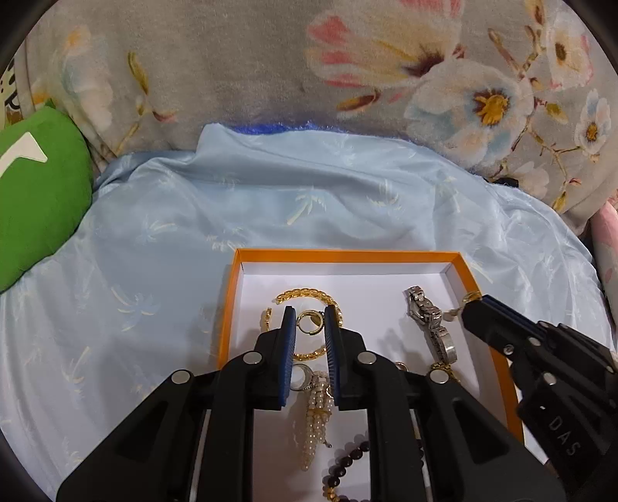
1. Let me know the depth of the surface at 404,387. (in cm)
~6.1 cm
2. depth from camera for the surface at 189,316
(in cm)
~16.4 cm
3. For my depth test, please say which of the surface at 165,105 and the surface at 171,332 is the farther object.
the surface at 165,105
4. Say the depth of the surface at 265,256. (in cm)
~18.4 cm
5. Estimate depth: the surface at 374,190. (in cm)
~23.4 cm
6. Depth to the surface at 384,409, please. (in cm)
~5.3 cm
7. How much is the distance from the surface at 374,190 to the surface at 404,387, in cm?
~20.6 cm
